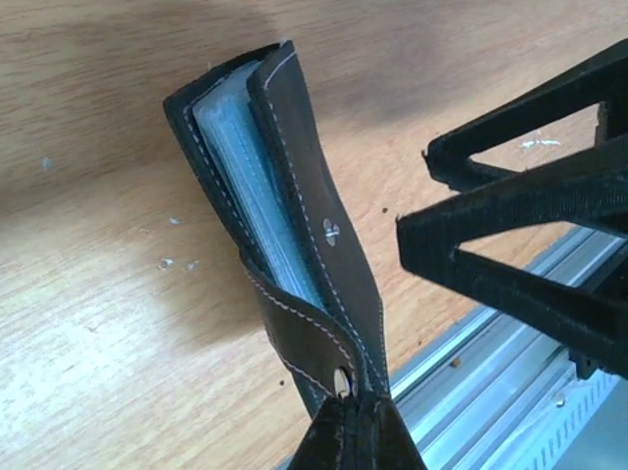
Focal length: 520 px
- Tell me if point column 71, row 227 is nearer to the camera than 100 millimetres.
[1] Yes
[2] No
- 2
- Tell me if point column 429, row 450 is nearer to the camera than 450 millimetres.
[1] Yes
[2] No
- 1
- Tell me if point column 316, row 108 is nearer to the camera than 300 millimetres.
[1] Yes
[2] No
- 1
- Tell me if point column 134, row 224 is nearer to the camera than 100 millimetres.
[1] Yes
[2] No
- 2
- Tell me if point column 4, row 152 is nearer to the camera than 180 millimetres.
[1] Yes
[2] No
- 1
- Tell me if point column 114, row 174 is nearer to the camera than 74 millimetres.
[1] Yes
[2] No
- 2
